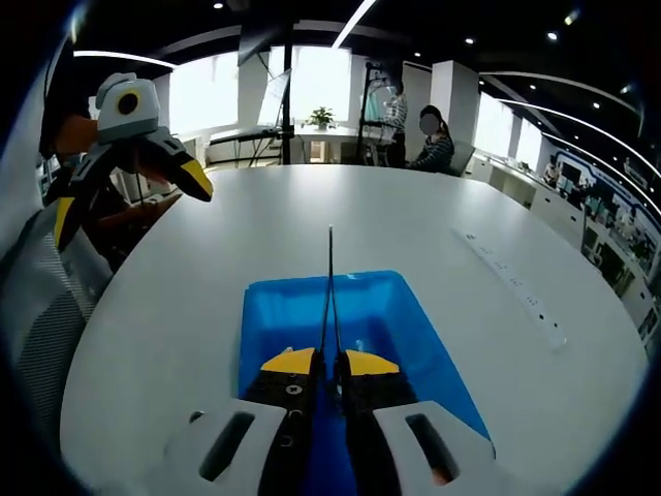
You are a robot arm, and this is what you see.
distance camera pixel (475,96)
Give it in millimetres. Close to 2736 millimetres.
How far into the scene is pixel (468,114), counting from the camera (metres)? 2.970 metres, roughly.
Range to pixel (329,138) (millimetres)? Pixel (329,138) sits about 2003 millimetres away.
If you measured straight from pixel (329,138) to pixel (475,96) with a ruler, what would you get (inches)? Roughly 137.2 inches in a straight line.
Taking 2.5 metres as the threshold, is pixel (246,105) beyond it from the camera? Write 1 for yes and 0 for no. 1
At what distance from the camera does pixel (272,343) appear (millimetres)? 163 millimetres.
